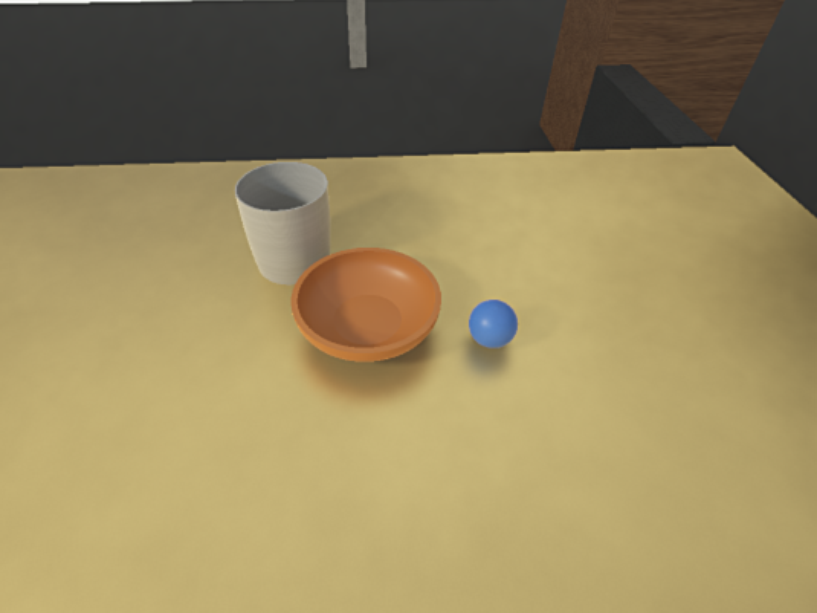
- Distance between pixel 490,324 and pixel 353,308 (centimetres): 9 cm
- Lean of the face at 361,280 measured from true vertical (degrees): 61°
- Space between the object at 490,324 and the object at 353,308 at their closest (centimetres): 2 cm
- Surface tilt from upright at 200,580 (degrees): 90°
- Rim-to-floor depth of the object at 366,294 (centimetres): 2 cm
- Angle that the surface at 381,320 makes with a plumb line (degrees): 90°
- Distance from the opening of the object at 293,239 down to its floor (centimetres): 6 cm
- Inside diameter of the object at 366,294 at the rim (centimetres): 8 cm
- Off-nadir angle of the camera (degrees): 44°
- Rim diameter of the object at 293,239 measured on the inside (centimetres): 6 cm
